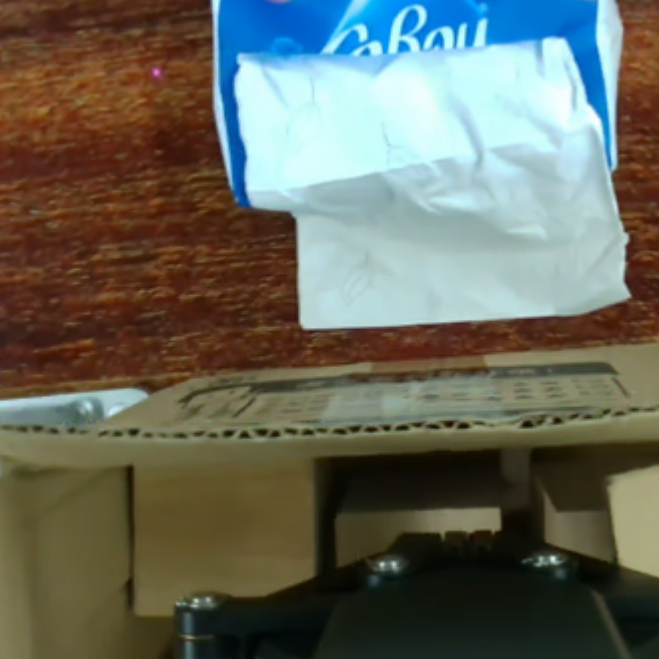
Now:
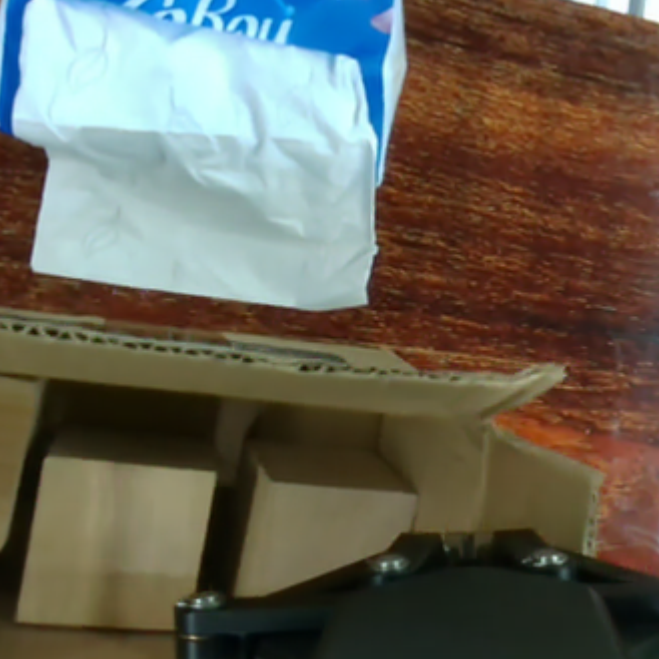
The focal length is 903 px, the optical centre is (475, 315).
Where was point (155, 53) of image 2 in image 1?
[361, 91]
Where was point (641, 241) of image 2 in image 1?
out of view
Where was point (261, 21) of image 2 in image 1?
[456, 28]
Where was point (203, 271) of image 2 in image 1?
[457, 296]
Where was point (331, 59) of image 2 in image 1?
[537, 45]
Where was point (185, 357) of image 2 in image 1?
[396, 433]
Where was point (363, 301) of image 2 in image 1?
[625, 295]
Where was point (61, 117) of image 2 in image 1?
[289, 180]
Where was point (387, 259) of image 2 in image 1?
[645, 242]
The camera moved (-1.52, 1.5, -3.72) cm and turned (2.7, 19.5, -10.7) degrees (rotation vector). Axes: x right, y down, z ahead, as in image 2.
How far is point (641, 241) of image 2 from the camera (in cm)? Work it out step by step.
In image 1: out of view, so can't triangulate
Depth ≈ 46.6 cm
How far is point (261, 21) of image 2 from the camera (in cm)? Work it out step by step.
In image 1: (456, 28)
Lens distortion: small
With the camera's turn undone = (456, 28) rotated by (-2.7, -19.5, 10.7) degrees = (192, 31)
Shift in x = 192 - 261 = -69 px
Pixels from centre = 192 - 475 = -283 px
Depth = (focal length · move right - pixels from centre · move ahead) / shift = (903 · (-1.52) - (-283) · (-3.72)) / (-69) = (-1372.56 - 1052.76) / (-69) = -2425.32 / (-69) = 35.1 cm
